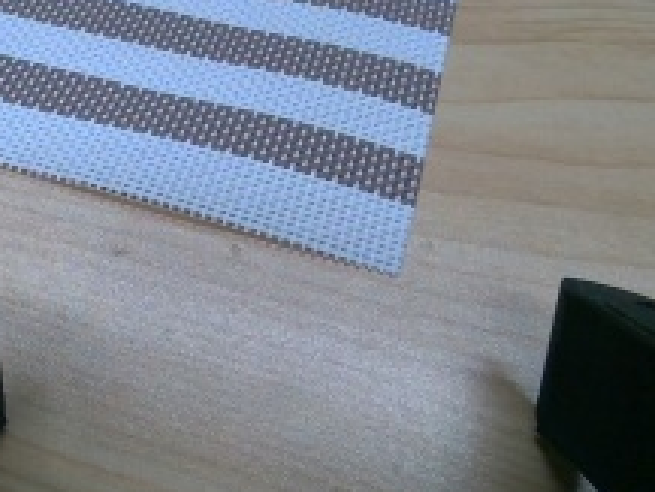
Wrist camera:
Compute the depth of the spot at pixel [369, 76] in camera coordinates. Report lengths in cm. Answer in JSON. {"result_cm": 13.8}
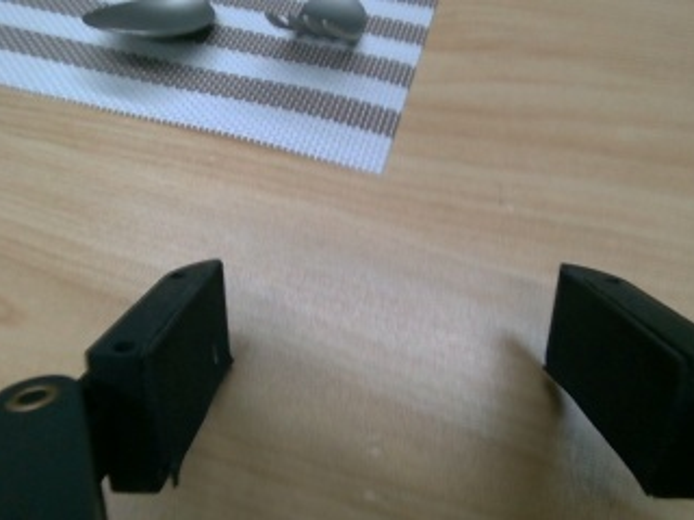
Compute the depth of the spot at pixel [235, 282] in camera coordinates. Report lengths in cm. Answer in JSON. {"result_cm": 11.4}
